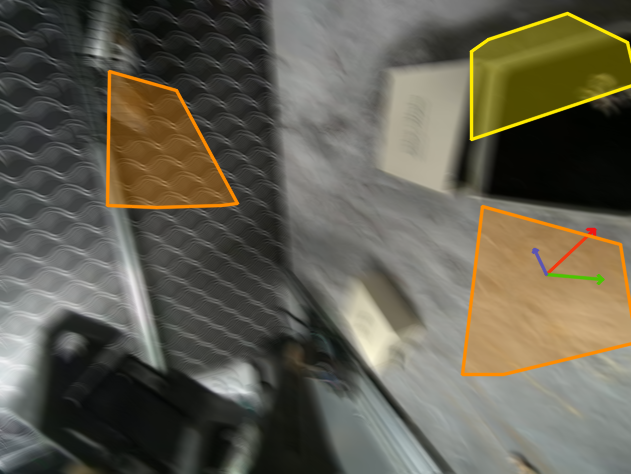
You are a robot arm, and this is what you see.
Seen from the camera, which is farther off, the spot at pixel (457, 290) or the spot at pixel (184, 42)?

Farther: the spot at pixel (184, 42)

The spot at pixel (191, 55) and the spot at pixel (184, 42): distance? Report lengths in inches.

Approximately 1.1 inches.

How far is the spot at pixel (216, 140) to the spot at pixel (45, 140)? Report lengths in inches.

roughly 13.3 inches

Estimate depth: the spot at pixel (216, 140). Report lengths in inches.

Somewhere near 25.1 inches.

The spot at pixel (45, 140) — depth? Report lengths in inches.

19.3 inches or so.

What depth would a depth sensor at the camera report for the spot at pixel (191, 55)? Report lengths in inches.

About 22.7 inches from the camera.

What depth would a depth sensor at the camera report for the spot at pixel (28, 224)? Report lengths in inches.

It's 20.1 inches away.

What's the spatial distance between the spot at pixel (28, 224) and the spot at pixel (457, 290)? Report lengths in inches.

Straight line: 30.8 inches.

